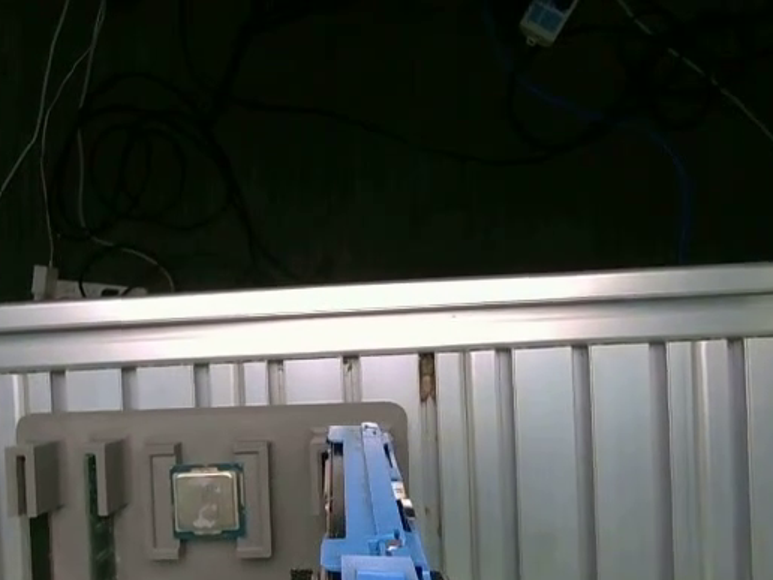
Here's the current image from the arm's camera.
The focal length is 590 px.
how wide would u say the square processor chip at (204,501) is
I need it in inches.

1.4

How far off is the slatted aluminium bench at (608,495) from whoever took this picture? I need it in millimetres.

309

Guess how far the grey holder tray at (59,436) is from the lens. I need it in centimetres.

31.2

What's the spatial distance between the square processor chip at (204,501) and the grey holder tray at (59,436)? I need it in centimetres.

8.7

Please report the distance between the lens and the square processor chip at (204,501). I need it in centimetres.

29.9

